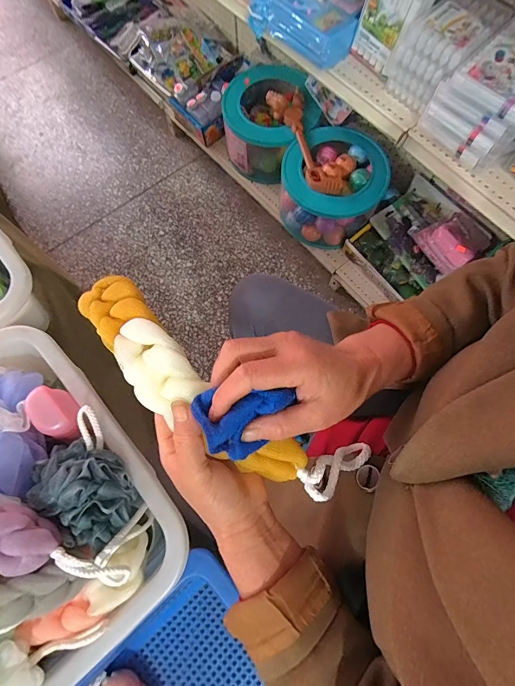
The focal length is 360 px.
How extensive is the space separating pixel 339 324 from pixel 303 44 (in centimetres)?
55.8

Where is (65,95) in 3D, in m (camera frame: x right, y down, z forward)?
(-0.792, -1.020, 1.501)

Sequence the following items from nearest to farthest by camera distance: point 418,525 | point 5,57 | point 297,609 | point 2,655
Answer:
point 418,525, point 297,609, point 2,655, point 5,57

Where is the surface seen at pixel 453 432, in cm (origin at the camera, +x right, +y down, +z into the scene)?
(12.0, 5.5, 21.6)

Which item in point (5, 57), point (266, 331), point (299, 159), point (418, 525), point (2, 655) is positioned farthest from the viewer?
point (5, 57)

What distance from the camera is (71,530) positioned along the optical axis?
37.5 centimetres

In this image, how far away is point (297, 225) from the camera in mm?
1083

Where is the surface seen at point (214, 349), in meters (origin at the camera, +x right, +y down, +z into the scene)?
(-0.135, 0.020, 1.139)

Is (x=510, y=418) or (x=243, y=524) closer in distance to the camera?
(x=510, y=418)

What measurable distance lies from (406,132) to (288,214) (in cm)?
45.1

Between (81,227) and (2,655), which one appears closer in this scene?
(2,655)

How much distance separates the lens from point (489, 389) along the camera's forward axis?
0.725 ft

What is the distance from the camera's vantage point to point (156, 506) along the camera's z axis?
0.42 m

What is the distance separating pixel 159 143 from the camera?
1.41 metres

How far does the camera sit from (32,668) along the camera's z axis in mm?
363

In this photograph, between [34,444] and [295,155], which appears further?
[295,155]

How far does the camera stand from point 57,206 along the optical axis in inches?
52.23

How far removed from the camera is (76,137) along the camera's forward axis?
4.706 feet

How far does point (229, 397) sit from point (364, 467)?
0.16 m

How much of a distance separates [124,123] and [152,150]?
0.19 m

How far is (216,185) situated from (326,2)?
2.357 ft

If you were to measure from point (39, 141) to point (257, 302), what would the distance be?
139.4cm

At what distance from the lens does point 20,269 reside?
0.53 metres
